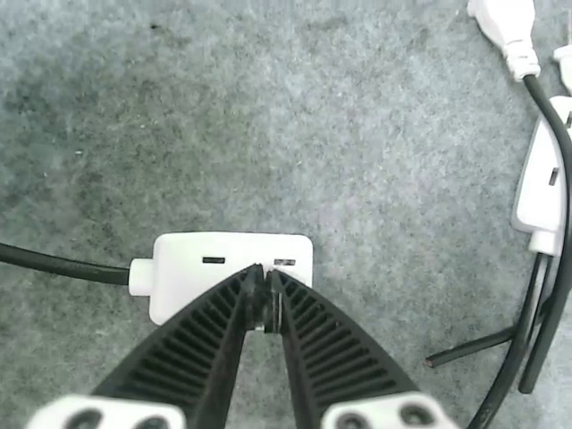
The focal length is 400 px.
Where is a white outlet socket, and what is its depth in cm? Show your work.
Position in the image: (191, 273)
Endpoints: (129, 287), (311, 242)
Size in the image = √((311 − 129)² + (287 − 242)²) = 187 px
Actual size ≈ 6.2 cm
Distance = focal length × actual size ÷ size in the image = 400 × 6.2 ÷ 187 = 13.3 cm
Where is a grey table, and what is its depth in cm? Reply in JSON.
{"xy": [134, 107], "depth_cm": 14.4}
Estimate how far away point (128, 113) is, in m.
0.143
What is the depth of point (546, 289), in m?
0.152
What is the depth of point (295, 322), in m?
0.103
